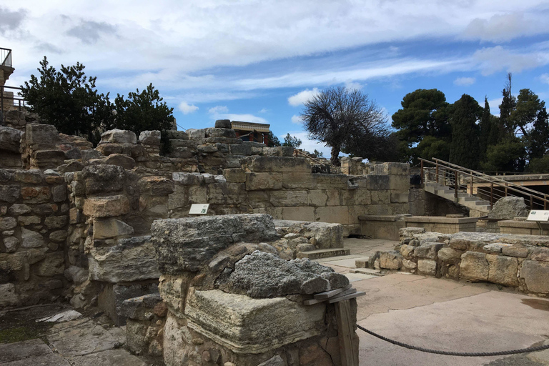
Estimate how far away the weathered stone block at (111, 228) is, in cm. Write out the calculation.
Endpoints: (92, 232), (132, 227)
Physical size ≈ 39.7 cm
Apparent size = √((132 - 92)² + (232 - 227)²) = 40 px
Focal length ≈ 420 px
Distance from the camera = focal length × physical size / apparent size = 420 × 39.7 / 40 = 416.9 cm
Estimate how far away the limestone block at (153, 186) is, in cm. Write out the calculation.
Endpoints: (138, 186), (174, 186)
Physical size ≈ 39.1 cm
Apparent size = 174 - 138 = 36 px
Distance from the camera = focal length × physical size / apparent size = 420 × 39.1 / 36 = 456.2 cm
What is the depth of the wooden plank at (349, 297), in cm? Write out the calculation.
Endpoints: (328, 302), (365, 292)
Physical size ≈ 22.2 cm
Apparent size = √((365 - 328)² + (302 - 292)²) = 38 px
Distance from the camera = focal length × physical size / apparent size = 420 × 22.2 / 38 = 245.4 cm
